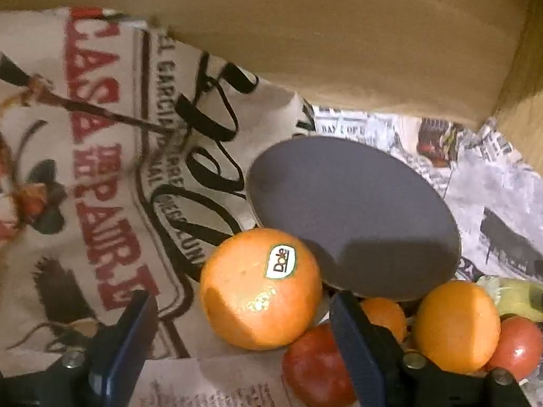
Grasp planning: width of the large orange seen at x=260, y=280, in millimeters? 62 mm
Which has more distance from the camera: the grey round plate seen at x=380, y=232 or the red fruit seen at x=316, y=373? The grey round plate
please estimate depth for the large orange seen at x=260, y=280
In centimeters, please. 15.0 cm
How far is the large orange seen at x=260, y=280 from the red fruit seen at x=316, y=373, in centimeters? 5.3 cm
